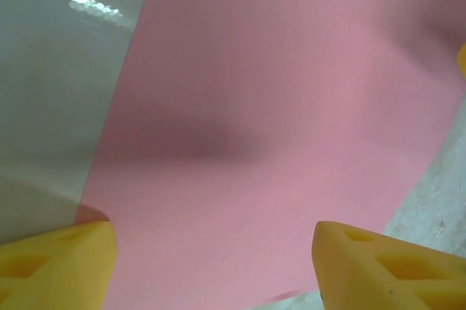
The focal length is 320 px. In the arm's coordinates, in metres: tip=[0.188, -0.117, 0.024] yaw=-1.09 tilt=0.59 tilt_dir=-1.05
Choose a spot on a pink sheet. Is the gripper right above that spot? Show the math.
Pink sheet: at (279, 84)
Where the gripper would land: (184, 203)
Error right in the picture ≈ 0.038 m
Error up in the picture ≈ 0.036 m
Picture right, in the arm's axes = (cos(yaw), sin(yaw)) = (cos(-1.09), sin(-1.09)) = (0.462, -0.887)
Picture up, in the arm's axes = (-sin(yaw), cos(yaw)) = (0.887, 0.462)
Move = error right · picture right + error up · picture up = 0.038 · (0.462, -0.887) + 0.036 · (0.887, 0.462) = (0.049, -0.017) m
Target = tip + move = (0.188, -0.117) + (0.049, -0.017) = (0.237, -0.134) m
Distance to move = √(0.049² + (-0.017)²) = 0.052 m
Lined up (within 0.02 m)? 0.052 ≥ 0.02, so no
